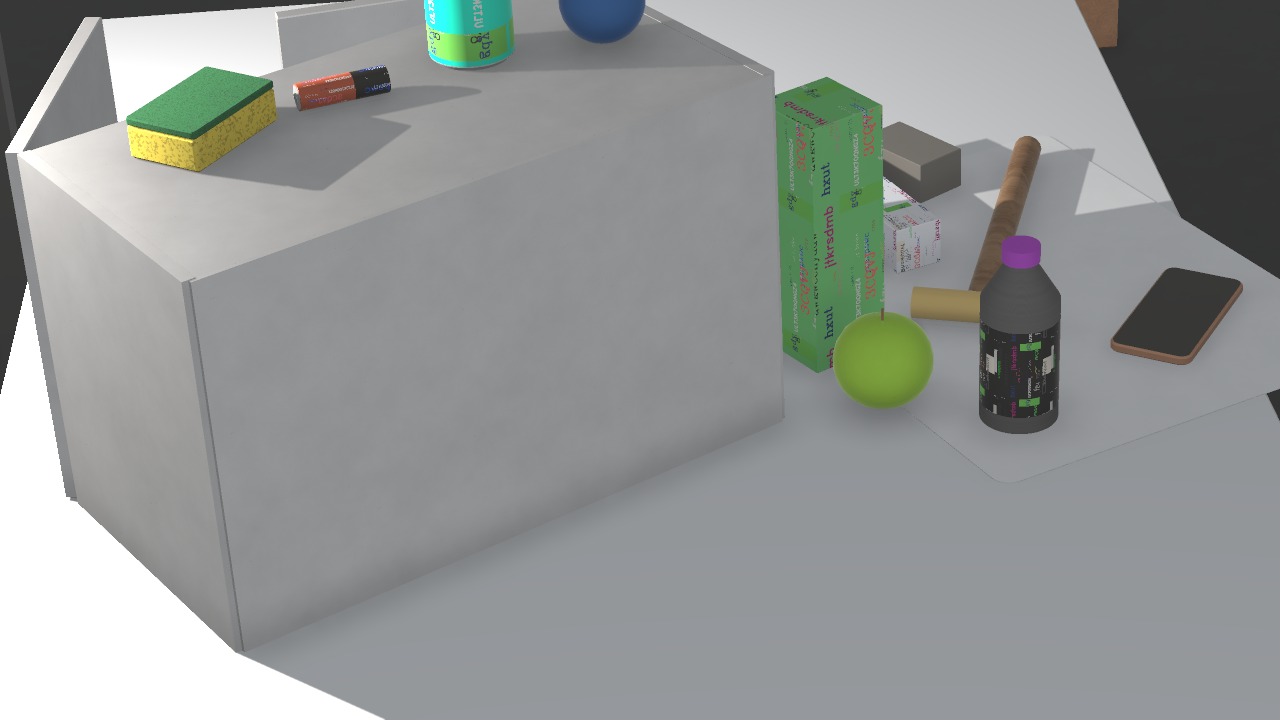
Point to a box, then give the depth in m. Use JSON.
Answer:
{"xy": [919, 162], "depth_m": 2.651}

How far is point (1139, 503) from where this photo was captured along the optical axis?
7.308 feet

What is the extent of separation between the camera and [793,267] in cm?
239.1

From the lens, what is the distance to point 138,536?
7.252ft

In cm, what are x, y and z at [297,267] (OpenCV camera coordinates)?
(-23.3, -6.3, 201.4)

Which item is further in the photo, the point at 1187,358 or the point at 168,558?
the point at 1187,358

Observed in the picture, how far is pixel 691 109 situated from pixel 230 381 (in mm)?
404

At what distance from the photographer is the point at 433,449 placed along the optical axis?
215.0 centimetres

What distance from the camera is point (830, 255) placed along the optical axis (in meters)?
2.369

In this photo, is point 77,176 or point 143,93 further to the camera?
point 143,93

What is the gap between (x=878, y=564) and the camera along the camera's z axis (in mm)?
2175

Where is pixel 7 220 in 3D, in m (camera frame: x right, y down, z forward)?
(-0.731, -0.161, 3.413)

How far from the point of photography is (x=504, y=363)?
215.8 centimetres

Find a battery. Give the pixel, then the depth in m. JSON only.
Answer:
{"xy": [341, 88], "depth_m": 2.185}

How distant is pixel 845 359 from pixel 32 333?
71.7 cm

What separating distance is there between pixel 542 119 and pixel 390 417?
0.245 metres

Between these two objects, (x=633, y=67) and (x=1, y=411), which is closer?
(x=633, y=67)

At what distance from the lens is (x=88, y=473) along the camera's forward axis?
225.7 cm

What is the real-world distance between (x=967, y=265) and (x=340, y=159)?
67.0cm
